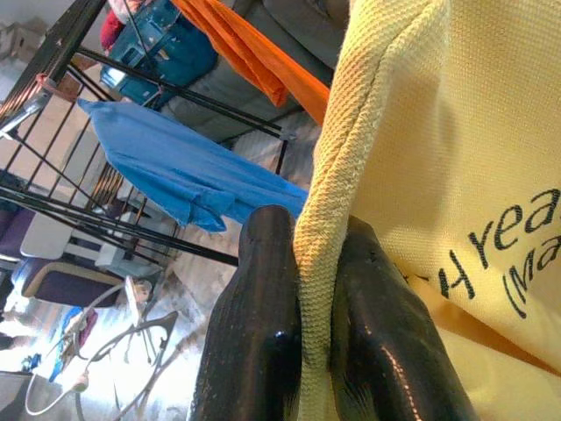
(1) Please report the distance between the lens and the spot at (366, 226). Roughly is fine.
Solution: around 0.08 m
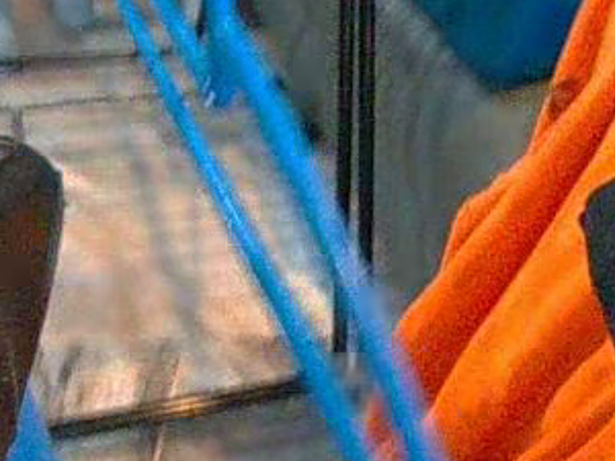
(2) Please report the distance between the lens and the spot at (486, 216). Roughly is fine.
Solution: around 0.41 m
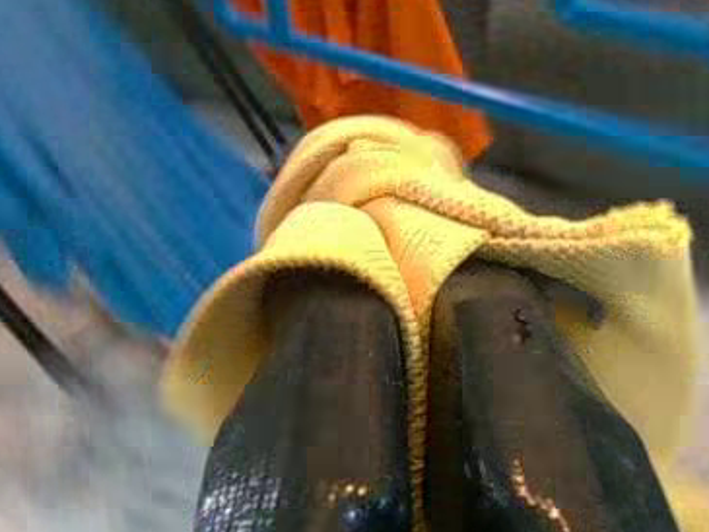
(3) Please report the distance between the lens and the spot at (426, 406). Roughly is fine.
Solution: around 0.08 m
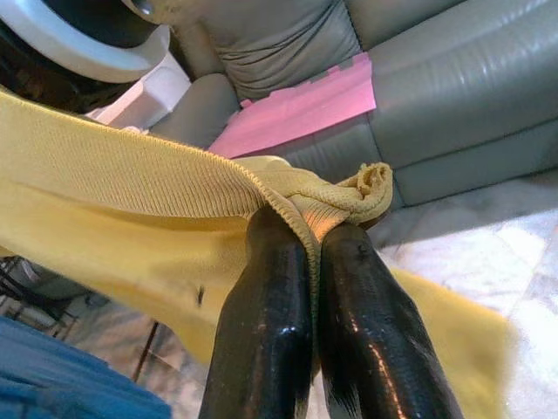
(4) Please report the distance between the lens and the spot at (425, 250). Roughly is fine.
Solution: around 0.98 m
